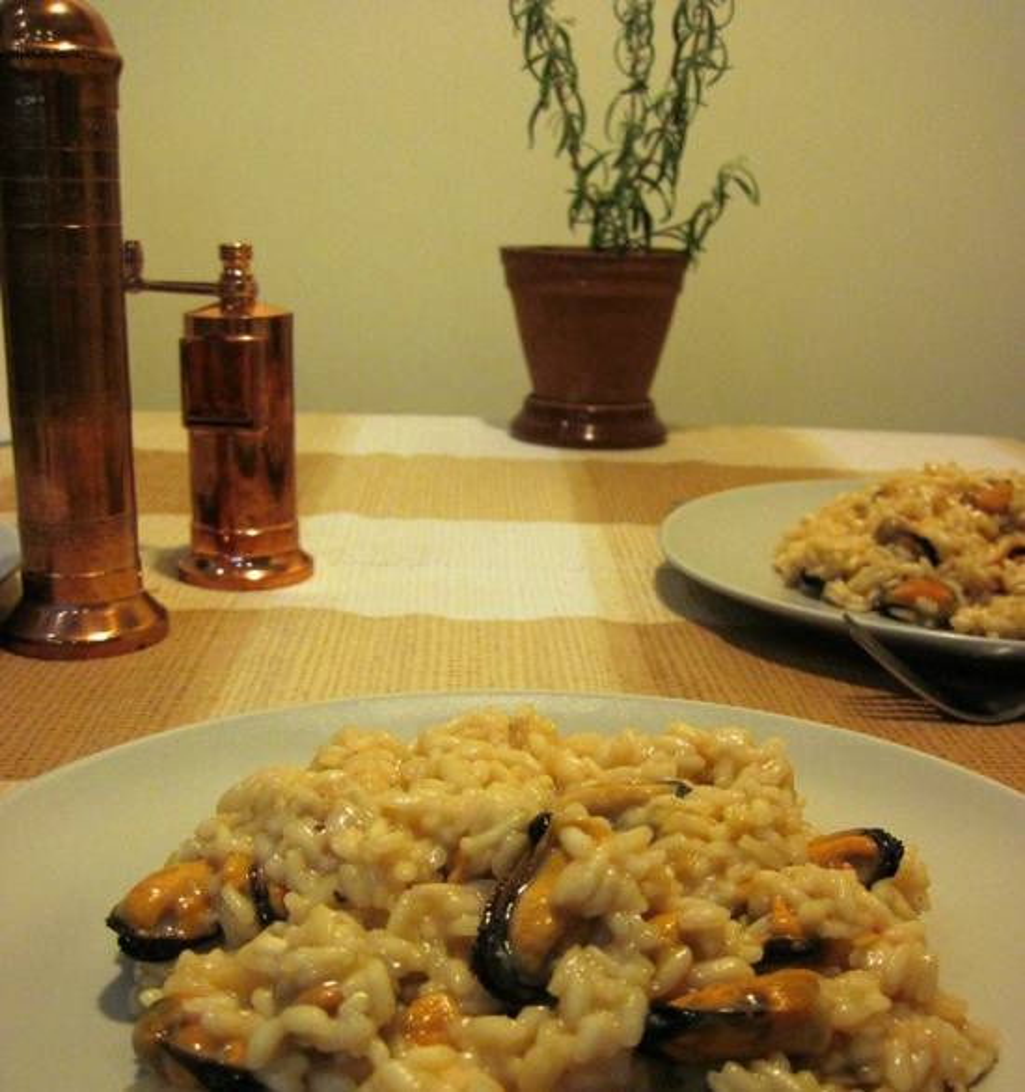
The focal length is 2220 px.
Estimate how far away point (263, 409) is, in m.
0.808
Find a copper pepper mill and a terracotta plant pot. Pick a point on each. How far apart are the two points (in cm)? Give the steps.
Copper pepper mill: at (237, 427), depth ≈ 80.8 cm
Terracotta plant pot: at (591, 341), depth ≈ 109.6 cm
Difference in the image plane ≈ 15.1 cm
Depth difference = 109.6 - 80.8 = 28.8 cm
Distance = √(difference in the image plane² + depth difference²) = √(15.1² + 28.8²) = 32.5 cm
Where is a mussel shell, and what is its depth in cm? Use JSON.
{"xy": [522, 874], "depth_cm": 51.6}
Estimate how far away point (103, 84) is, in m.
0.705
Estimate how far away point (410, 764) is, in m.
0.549
